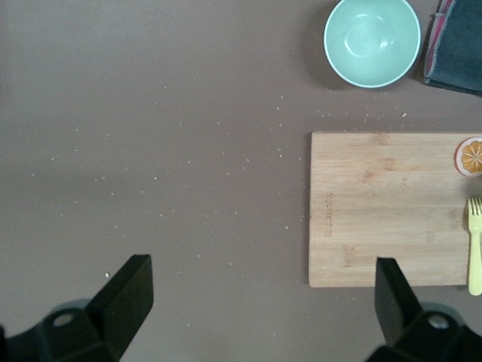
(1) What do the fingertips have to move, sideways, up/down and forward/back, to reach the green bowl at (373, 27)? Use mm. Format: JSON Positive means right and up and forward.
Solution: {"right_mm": 121, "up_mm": 151, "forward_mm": 351}
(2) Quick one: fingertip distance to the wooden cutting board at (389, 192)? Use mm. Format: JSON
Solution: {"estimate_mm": 407}
